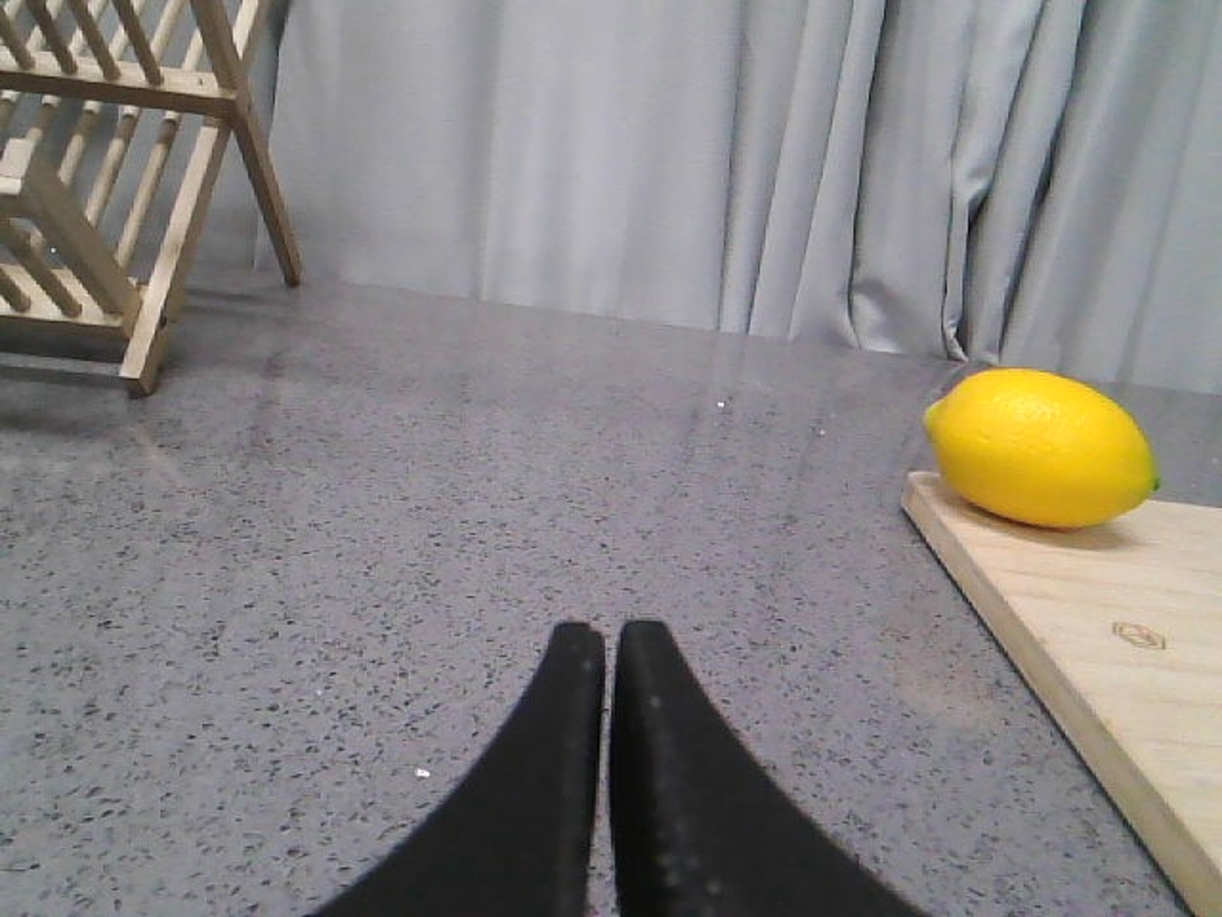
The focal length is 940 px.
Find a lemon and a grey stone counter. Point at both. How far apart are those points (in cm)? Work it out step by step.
Lemon: pixel (1045, 447), depth ≈ 37.4 cm
Grey stone counter: pixel (480, 516), depth ≈ 38.3 cm
Offset across the image ≈ 22.6 cm
Depth offset = 38.3 - 37.4 = 0.9 cm
Distance = sqrt(offset across the image^2 + depth offset^2) = sqrt(22.6^2 + 0.9^2) = 22.6 cm
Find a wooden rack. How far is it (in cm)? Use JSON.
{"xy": [105, 161], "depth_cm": 52.2}
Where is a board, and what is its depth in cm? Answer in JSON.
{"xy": [1089, 631], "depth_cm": 31.9}
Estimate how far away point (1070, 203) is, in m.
0.730
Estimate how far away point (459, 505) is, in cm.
39.0
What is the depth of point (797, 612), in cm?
34.1
